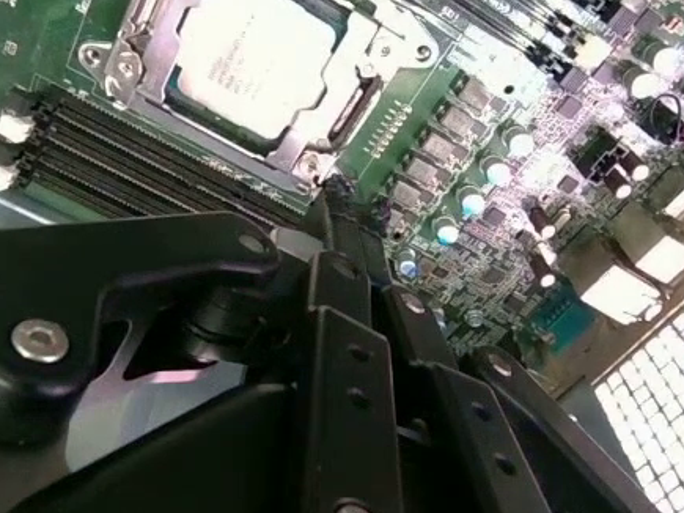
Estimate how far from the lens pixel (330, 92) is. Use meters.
approximately 0.205 m
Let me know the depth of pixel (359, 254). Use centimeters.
approximately 13.7 cm
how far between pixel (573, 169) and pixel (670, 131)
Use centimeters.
approximately 3.3 cm
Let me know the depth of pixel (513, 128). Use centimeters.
approximately 22.0 cm
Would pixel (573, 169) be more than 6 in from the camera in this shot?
yes
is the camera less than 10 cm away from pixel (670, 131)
no
